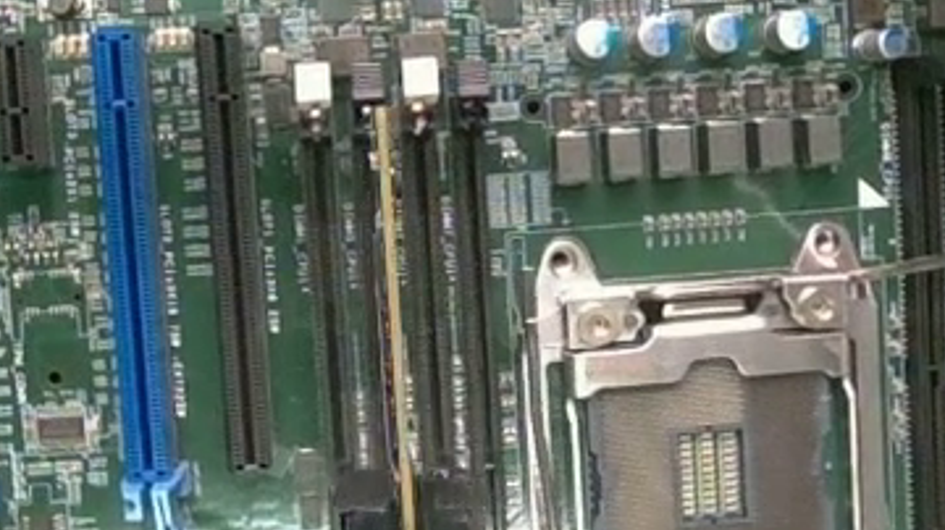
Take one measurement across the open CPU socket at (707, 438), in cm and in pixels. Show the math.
True size ≈ 7.8 cm
Edges: (524, 444), (886, 433)
Size in pixels = √((886 − 524)² + (444 − 433)²) = 362 px
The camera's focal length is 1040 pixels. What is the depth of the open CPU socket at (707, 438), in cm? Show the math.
Depth = focal length × true size ÷ size in pixels = 1040 × 7.8 ÷ 362 = 22.4 cm
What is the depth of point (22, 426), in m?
0.214
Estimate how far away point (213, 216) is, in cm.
20.6
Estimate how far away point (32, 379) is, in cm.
21.4
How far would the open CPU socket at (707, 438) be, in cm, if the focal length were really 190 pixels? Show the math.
Depth = focal length × true size ÷ size in pixels = 190 × 7.8 ÷ 362 = 4.1 cm
